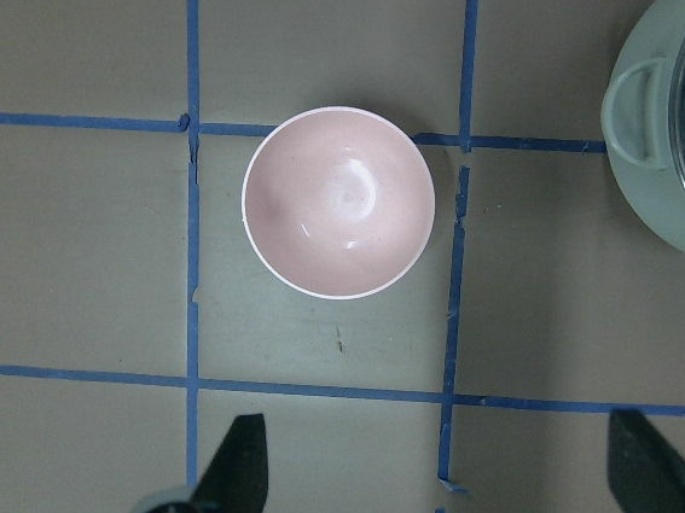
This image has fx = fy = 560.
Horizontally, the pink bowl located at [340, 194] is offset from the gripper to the left.
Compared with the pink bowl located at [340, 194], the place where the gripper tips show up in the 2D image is lower.
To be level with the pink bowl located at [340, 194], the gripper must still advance 0.33 metres.
